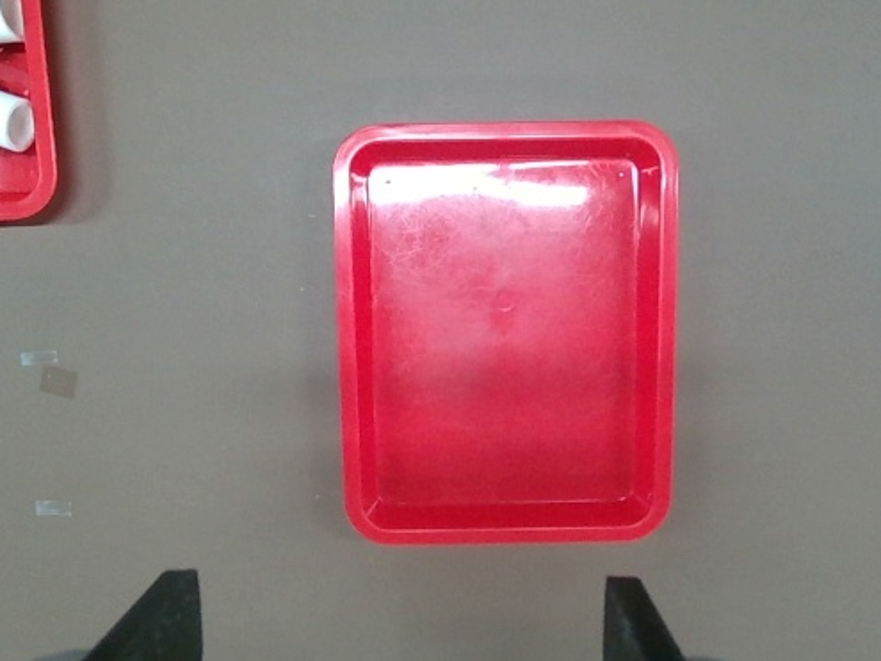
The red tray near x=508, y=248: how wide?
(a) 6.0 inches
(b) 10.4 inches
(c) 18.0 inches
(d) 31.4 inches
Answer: (b) 10.4 inches
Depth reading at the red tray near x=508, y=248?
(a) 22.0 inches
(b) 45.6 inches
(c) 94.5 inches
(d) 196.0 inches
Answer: (a) 22.0 inches
